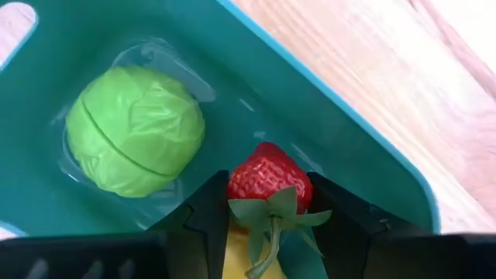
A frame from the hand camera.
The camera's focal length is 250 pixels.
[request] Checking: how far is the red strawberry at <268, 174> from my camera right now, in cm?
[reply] 8.3
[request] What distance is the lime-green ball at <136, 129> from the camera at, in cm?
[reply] 8.5
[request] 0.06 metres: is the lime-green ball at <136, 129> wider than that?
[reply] No.
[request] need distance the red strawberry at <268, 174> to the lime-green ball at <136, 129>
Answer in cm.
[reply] 4.7
